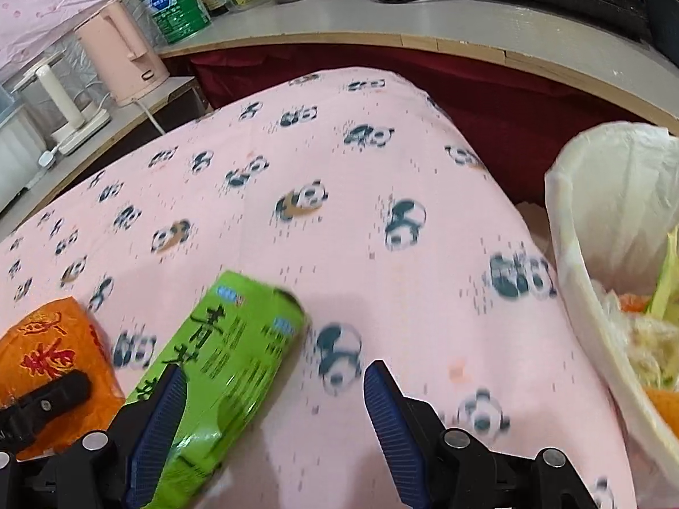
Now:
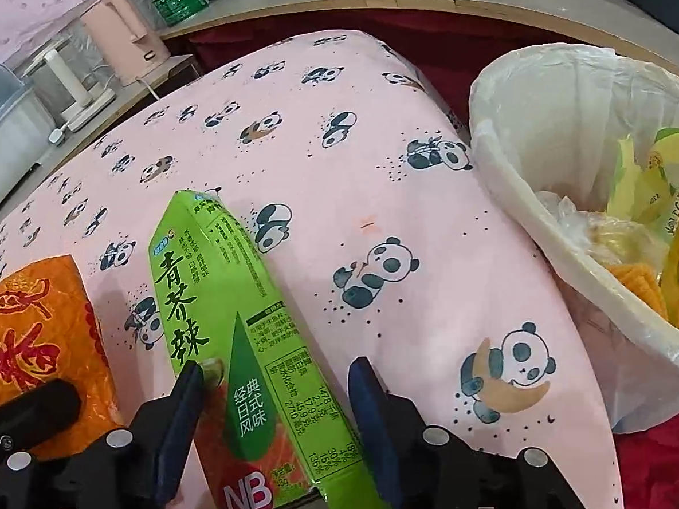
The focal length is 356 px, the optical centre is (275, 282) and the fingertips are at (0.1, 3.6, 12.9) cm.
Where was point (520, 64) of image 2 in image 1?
[589, 147]
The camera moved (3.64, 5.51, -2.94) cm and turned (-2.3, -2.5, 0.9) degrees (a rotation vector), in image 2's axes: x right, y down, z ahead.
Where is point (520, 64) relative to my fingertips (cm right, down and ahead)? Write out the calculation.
Same point in image 1: (589, 147)
Lens distortion: too large to triangulate
Estimated depth ≈ 15.9 cm
Right of the camera ≈ 16.2 cm
Down from the camera ≈ -14.4 cm
From the fingertips = (right, down, depth) − fingertips = (16.2, -14.4, 15.9) − (0.1, 3.6, 12.9) = (16.1, -18.0, 3.0) cm
Between the fingers? no
